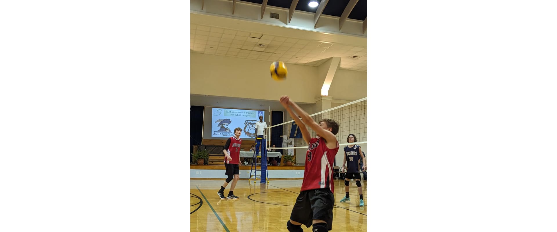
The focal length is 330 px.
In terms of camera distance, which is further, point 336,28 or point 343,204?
point 336,28

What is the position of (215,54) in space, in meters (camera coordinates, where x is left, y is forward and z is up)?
(2.64, 13.79, 2.58)

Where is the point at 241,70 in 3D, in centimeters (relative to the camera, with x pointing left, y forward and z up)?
(161, 1428, 200)

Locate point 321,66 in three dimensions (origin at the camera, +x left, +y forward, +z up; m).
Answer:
(-1.98, 15.00, 2.27)

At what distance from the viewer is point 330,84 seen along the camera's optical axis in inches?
577

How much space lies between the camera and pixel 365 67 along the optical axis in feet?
48.3

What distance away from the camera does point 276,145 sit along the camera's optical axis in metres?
16.7

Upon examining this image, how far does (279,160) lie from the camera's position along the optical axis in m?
14.6

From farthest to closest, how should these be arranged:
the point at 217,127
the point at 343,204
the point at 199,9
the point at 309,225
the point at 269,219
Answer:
the point at 217,127, the point at 199,9, the point at 343,204, the point at 269,219, the point at 309,225

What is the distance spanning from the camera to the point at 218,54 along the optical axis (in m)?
13.8

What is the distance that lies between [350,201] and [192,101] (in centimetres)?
1068

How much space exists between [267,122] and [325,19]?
8.03 metres

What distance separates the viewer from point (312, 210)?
2.45m

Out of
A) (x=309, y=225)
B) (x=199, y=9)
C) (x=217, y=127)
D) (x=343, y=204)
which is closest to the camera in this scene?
(x=309, y=225)

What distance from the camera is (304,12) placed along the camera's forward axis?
386 inches

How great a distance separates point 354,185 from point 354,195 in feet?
12.4

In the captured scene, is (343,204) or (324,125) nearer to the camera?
(324,125)

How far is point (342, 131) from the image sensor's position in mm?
15102

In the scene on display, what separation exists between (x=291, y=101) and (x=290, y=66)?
12.9 meters

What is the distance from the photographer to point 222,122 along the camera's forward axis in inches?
648

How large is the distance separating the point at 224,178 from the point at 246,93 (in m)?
4.30

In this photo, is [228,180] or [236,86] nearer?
[228,180]

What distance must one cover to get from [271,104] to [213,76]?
11.7ft
